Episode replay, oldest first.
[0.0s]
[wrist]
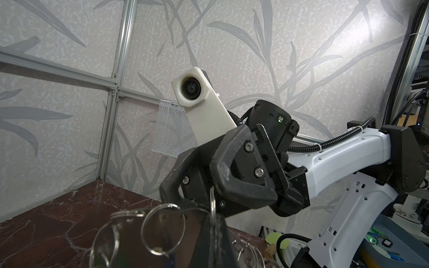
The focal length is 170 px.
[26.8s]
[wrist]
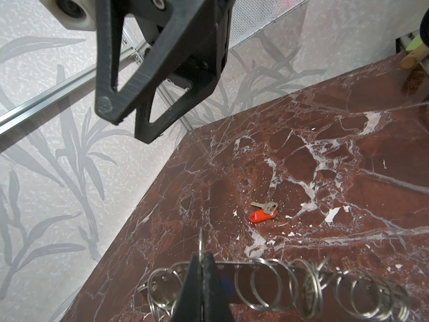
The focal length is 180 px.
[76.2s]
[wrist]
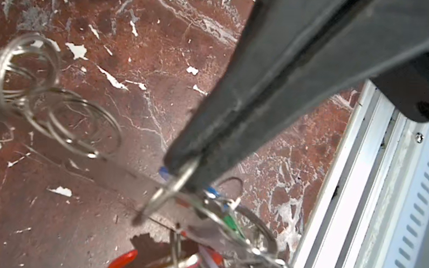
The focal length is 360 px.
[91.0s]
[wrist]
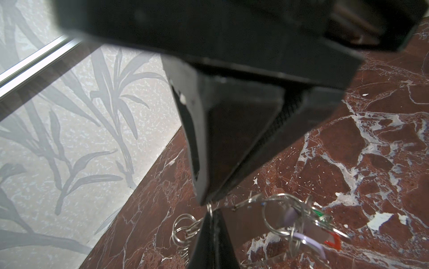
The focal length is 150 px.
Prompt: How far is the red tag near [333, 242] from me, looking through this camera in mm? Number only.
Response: 181

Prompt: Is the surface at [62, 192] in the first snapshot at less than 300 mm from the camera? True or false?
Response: false

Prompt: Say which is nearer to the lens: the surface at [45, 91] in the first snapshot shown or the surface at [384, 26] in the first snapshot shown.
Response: surface at [45, 91] in the first snapshot shown

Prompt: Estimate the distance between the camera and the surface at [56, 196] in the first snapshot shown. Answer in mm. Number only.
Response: 555

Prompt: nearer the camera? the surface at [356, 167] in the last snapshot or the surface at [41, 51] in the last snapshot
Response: surface at [356, 167] in the last snapshot

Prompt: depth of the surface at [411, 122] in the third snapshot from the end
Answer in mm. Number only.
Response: 304

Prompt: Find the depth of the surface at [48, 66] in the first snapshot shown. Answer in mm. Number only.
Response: 445

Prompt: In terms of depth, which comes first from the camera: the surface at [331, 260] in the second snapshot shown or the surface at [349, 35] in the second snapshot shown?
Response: surface at [331, 260] in the second snapshot shown

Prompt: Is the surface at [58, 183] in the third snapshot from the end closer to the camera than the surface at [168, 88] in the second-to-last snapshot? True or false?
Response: false

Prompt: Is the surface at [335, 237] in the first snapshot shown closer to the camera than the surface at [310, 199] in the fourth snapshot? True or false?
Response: false

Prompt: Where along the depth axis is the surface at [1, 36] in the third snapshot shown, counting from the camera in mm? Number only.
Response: 203

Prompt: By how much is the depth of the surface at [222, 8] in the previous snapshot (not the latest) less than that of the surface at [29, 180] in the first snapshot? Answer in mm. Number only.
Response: 225

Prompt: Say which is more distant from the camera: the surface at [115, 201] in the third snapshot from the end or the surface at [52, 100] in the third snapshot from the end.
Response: surface at [115, 201] in the third snapshot from the end

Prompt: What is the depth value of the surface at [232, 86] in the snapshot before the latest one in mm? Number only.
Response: 75

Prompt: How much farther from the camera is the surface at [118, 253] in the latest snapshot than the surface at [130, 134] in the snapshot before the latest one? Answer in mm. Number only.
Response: 135

